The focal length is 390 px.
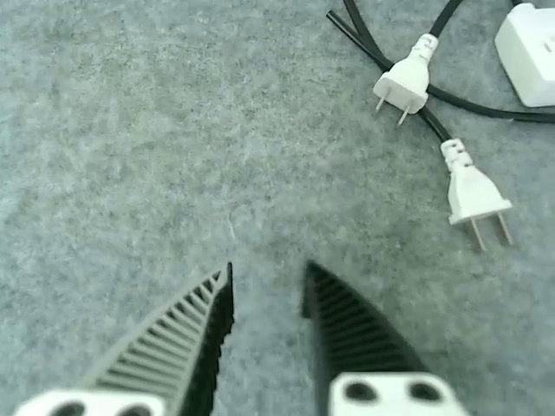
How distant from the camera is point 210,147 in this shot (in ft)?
0.64

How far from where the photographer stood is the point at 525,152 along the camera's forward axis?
190 mm

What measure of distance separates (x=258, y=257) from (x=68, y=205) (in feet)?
0.31

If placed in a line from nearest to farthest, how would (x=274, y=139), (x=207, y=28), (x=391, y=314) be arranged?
(x=391, y=314)
(x=274, y=139)
(x=207, y=28)

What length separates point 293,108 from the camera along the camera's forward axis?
0.655 ft

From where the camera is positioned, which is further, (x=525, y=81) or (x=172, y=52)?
(x=172, y=52)

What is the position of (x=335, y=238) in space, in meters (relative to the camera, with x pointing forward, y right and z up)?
(0.178, 0.027, -0.014)

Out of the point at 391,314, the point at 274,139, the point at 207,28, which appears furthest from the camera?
the point at 207,28

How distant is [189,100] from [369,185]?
0.330ft

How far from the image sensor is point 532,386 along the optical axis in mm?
158

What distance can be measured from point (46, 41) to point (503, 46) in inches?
9.56

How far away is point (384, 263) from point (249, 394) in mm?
79

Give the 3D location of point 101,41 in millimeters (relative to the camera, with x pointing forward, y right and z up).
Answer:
(215, -95, 91)

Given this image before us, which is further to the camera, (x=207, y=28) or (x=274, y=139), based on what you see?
(x=207, y=28)

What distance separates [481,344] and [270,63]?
0.17 metres

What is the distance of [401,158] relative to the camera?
0.622 ft

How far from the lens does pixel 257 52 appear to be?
0.691 ft

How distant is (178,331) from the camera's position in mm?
93

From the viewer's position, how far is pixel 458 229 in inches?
7.02

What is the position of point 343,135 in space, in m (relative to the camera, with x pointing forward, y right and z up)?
(0.194, 0.034, 0.036)

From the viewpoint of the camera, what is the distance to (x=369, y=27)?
21.4cm

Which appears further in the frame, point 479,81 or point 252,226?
point 479,81

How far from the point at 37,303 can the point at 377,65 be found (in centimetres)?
19.9
